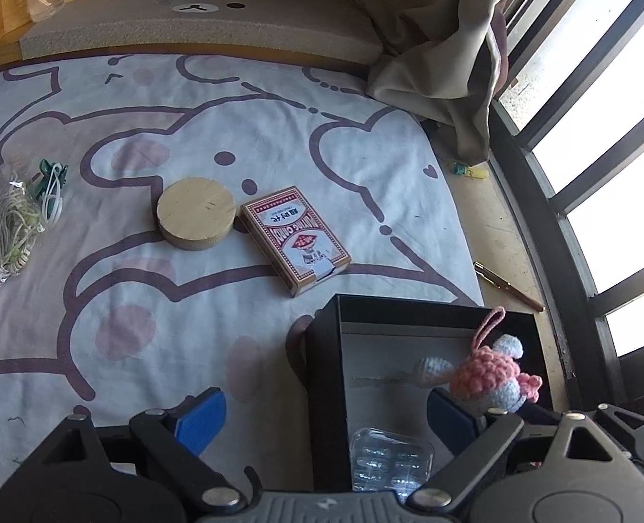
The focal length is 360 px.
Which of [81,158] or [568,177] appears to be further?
[568,177]

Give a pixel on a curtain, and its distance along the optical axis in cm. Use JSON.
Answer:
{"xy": [447, 57], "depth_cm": 39.8}

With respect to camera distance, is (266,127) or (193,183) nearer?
(193,183)

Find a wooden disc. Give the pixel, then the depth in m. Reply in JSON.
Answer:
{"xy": [196, 219], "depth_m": 0.273}

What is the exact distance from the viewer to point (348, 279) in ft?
1.007

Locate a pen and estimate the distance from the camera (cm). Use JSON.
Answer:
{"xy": [509, 286], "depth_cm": 44.3}

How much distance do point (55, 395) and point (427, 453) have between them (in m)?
0.283

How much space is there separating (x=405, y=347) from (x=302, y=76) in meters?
0.387

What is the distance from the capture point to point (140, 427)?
8.2 centimetres

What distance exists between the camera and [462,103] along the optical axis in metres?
0.468

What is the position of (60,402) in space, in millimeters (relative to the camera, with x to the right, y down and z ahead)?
(-184, 90, 185)

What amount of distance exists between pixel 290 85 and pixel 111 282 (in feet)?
1.108

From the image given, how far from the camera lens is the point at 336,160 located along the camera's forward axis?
379mm

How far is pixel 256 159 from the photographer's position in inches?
13.57

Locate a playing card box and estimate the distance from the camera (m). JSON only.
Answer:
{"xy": [296, 243], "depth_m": 0.288}

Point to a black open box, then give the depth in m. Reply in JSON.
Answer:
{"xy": [324, 377], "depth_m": 0.216}

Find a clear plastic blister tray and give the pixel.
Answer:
[391, 461]

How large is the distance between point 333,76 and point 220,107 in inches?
7.65

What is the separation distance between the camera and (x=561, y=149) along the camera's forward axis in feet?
1.341

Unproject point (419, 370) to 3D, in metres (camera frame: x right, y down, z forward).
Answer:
(0.079, 0.086, 0.270)

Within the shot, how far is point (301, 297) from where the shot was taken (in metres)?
0.283

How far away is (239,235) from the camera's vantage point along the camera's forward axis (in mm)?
296

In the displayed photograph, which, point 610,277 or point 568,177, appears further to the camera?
point 568,177
